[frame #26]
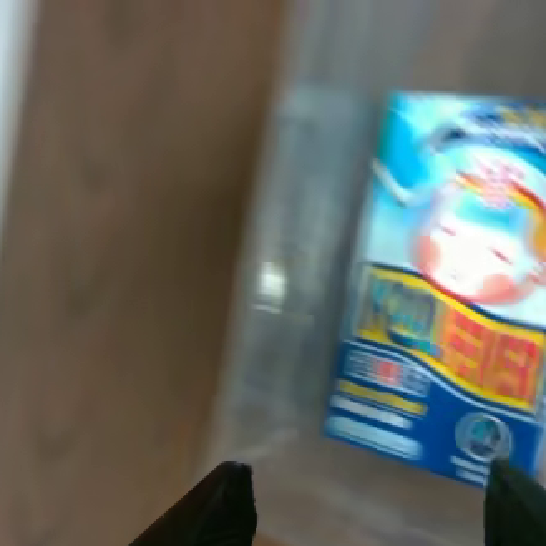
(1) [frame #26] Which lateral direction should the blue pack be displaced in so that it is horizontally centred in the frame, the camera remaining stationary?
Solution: Left.
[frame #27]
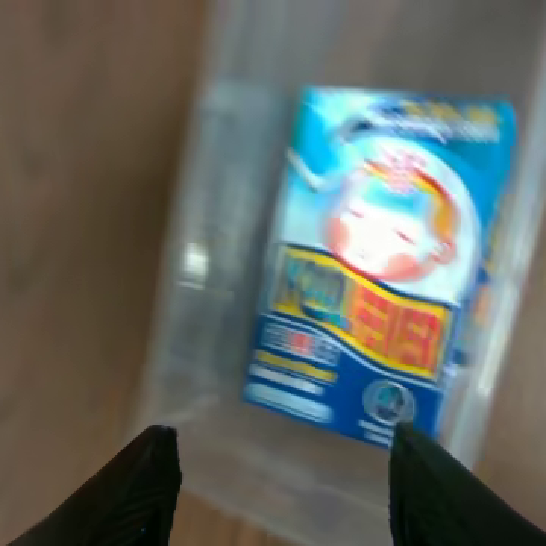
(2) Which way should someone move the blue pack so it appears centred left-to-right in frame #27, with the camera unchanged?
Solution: Left.
